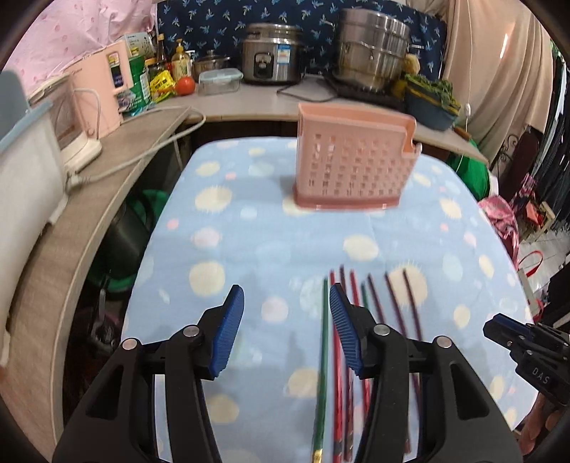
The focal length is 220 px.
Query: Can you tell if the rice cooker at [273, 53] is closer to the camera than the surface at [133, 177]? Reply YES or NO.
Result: NO.
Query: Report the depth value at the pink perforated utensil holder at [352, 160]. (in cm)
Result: 26.7 cm.
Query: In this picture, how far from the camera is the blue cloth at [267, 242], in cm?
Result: 28.7 cm.
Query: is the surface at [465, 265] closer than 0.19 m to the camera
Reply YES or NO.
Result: NO.
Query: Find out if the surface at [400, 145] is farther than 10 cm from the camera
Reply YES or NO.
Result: YES.
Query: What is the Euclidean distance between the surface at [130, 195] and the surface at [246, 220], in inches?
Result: 14.5 in.
